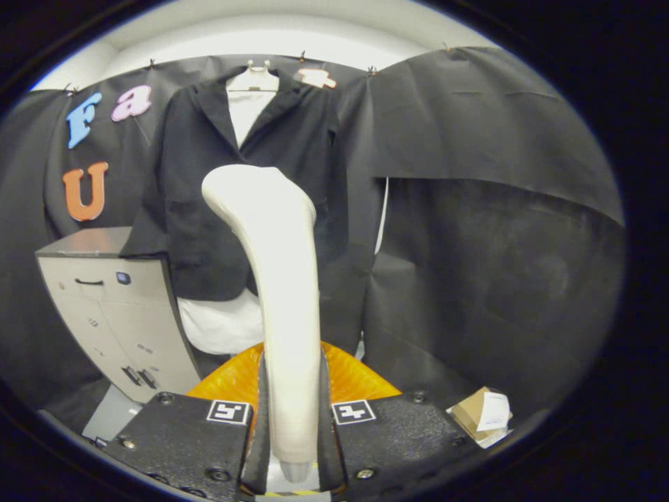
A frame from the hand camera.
Can you tell how far the grey cabinet at (x=120, y=314) is from the camera? Answer in a sentence.
The grey cabinet at (x=120, y=314) sits 37.4 cm from the camera.
Determine the additional camera distance of pixel (x=443, y=238) over pixel (x=332, y=218). Answer in a sentence.
Pixel (x=443, y=238) is more remote from the camera than pixel (x=332, y=218) by 20.0 cm.
ok so pixel (x=170, y=256) and pixel (x=352, y=351), which one is further away from the camera in this shot
Answer in a sentence.
Of pixel (x=170, y=256) and pixel (x=352, y=351), the one farther from the camera is pixel (x=352, y=351).
how far the black jacket at (x=203, y=149) from the white shirt at (x=247, y=111)
Answer in a sentence.
The black jacket at (x=203, y=149) and the white shirt at (x=247, y=111) sit about 14.3 cm from each other.
If you measured straight from pixel (x=170, y=256) to the grey cabinet at (x=120, y=314) with a ruler, what would you get? Answer in a sentence.
The distance from pixel (x=170, y=256) to the grey cabinet at (x=120, y=314) is 30.0 cm.
